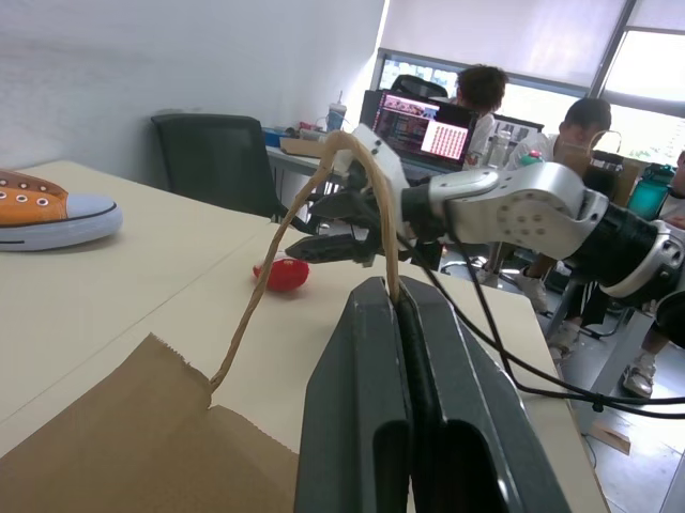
(1) Between pixel (621,264) and the lit monitor located at (423,127), what's the distance in mm? Number only.
Solution: 1114
(2) the depth at the lit monitor located at (423,127) in mm? Number only.
Solution: 1355
(3) Estimate how far from the lens pixel (26,205) is. (Unit: mm) Number only.
Solution: 497
